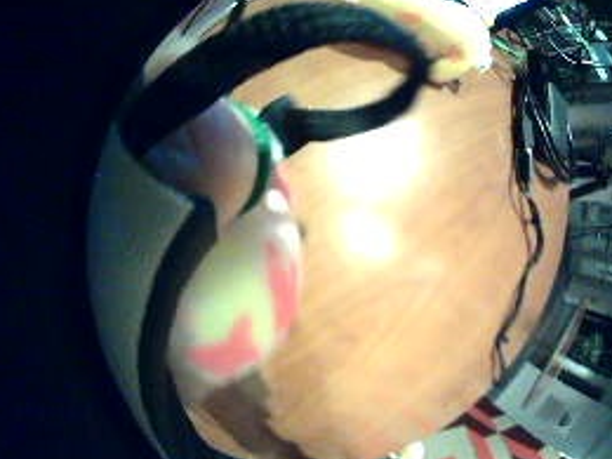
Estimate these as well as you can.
point column 464, row 163 depth value:
8.0 centimeters
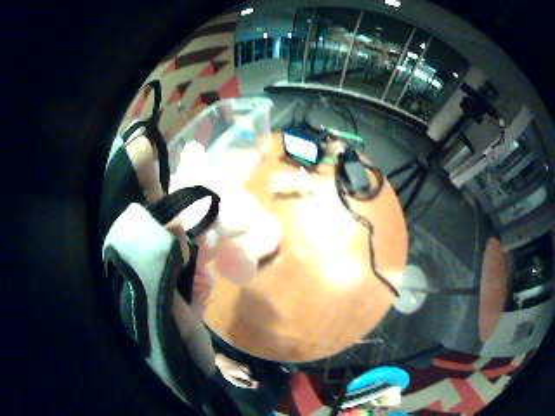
point column 280, row 141 depth value:
47.7 centimeters
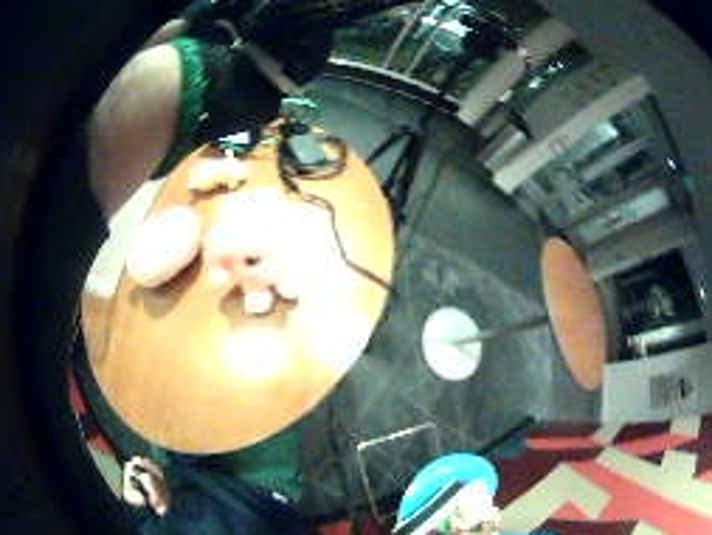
point column 277, row 133 depth value:
50.0 centimeters
